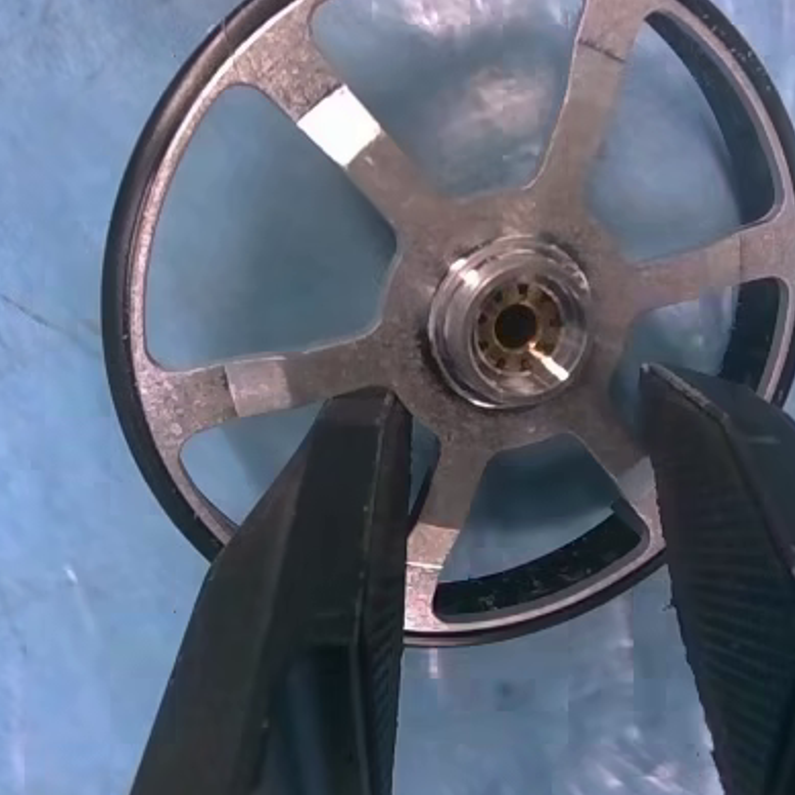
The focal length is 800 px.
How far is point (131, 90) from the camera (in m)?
0.12
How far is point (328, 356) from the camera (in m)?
0.09
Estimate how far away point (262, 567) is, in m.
0.06
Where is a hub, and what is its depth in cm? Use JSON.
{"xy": [507, 319], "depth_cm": 8.9}
